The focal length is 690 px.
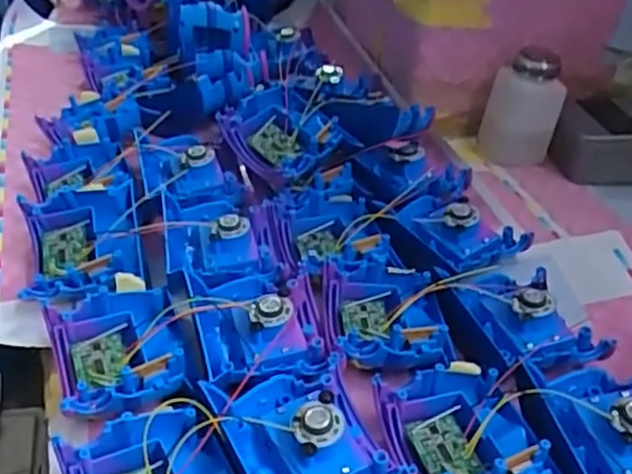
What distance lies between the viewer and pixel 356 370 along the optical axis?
0.421m

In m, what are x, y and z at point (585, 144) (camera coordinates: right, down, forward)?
(0.241, -0.083, 0.636)

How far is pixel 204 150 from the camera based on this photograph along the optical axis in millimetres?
541

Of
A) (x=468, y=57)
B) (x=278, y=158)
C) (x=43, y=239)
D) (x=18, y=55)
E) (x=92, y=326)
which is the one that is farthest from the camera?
(x=18, y=55)

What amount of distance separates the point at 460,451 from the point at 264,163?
0.275m

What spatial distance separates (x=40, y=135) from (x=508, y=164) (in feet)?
1.439

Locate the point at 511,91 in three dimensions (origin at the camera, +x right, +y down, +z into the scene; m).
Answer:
(0.179, -0.134, 0.647)

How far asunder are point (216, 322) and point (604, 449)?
0.232 metres

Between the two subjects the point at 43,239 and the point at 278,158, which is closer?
the point at 43,239

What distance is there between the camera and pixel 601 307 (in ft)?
1.650

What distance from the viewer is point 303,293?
45.6 cm

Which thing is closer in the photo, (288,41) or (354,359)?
(354,359)

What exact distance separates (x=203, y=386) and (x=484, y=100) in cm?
45.6

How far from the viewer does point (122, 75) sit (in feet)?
2.240

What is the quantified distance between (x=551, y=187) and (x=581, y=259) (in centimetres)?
12.8

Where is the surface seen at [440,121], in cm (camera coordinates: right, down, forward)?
(12.2, -11.3, 68.6)

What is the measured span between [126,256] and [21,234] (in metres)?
0.122

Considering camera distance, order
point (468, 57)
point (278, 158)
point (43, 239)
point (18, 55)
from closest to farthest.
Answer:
point (43, 239) → point (278, 158) → point (468, 57) → point (18, 55)

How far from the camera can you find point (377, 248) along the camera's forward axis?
1.570 ft

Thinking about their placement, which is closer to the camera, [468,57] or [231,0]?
[468,57]

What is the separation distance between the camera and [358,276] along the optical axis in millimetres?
463

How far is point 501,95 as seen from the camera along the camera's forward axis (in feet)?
2.150

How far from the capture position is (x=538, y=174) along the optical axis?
661 millimetres
